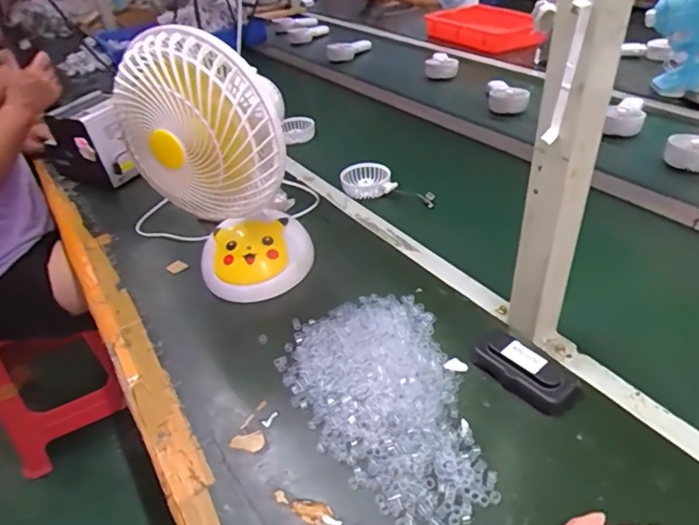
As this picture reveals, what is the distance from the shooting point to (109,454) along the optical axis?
4.185 feet

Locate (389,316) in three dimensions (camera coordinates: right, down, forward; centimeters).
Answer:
(4.8, 6.4, 60.5)

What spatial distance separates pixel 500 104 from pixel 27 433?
1.35 metres

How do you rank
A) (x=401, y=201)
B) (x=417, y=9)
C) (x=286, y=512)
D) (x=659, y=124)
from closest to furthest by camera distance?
(x=286, y=512) < (x=401, y=201) < (x=659, y=124) < (x=417, y=9)

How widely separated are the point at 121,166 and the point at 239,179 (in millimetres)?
517

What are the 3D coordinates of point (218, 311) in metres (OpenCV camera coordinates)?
(-0.173, 0.065, 0.671)

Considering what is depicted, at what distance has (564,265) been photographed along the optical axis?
0.52 metres

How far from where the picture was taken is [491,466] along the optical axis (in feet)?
1.51

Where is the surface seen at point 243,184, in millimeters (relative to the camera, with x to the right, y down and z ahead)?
(-112, -83, 541)

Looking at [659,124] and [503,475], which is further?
[659,124]

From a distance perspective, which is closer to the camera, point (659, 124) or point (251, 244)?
point (251, 244)

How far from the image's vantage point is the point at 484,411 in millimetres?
507

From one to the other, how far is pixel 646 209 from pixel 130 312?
2.539ft

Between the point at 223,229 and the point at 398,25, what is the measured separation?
1.68 metres

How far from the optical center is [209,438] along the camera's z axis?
0.52 m

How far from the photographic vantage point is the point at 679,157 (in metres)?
0.89

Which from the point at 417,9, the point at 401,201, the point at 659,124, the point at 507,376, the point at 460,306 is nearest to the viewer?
the point at 507,376

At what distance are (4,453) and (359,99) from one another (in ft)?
4.07

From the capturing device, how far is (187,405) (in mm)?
556

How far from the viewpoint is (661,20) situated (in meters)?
1.07

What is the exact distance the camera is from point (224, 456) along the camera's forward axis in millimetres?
503

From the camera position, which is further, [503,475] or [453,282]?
[453,282]

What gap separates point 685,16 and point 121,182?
118.0 centimetres
